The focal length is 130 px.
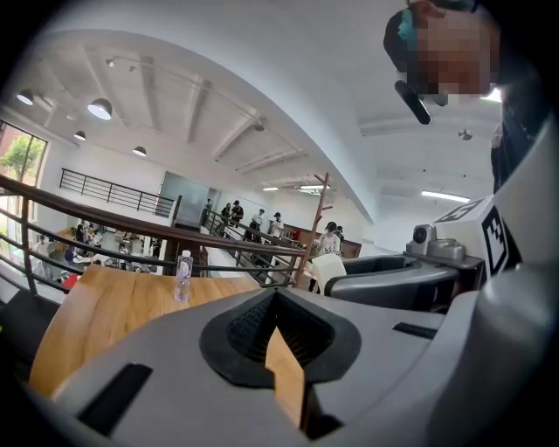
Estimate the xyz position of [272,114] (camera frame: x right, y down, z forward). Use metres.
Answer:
(-0.033, -0.962, 0.965)

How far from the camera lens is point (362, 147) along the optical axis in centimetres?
212.9

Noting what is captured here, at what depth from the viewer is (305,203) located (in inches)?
224.70

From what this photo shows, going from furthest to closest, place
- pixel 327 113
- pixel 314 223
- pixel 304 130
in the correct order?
pixel 327 113 → pixel 304 130 → pixel 314 223

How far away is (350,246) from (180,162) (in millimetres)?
7523

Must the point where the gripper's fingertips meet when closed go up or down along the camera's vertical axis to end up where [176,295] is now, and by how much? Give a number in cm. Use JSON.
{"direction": "down", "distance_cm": 25.6}

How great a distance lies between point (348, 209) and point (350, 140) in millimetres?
3229

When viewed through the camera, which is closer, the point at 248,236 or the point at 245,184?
the point at 248,236

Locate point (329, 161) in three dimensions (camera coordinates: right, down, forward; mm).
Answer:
(633, -760, 1436)

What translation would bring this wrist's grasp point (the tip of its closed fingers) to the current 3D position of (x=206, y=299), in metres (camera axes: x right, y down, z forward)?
(-0.344, 0.310, 0.431)

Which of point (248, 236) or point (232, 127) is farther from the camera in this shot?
point (232, 127)

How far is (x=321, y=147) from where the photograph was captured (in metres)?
1.284

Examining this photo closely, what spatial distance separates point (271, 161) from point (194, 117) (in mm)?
2919

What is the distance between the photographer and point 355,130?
1846 mm

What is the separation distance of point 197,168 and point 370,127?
20.611 feet

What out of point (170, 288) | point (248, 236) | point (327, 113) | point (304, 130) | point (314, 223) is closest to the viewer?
point (170, 288)

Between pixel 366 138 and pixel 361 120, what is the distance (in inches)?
16.40

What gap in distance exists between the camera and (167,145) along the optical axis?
400.8 cm

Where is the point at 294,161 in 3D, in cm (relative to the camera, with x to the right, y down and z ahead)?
(58.9, -207.9, 407.2)

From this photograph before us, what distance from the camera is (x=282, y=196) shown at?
21.372 feet

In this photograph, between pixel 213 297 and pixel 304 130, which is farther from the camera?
pixel 304 130

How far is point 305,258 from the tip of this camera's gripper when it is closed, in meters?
0.892

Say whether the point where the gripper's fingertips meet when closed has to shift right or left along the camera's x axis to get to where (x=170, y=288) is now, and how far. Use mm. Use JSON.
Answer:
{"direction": "left", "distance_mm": 518}

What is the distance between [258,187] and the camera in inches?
250.03

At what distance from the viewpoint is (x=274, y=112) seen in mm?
930

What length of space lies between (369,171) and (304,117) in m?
2.339

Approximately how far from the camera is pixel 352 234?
14.152 ft
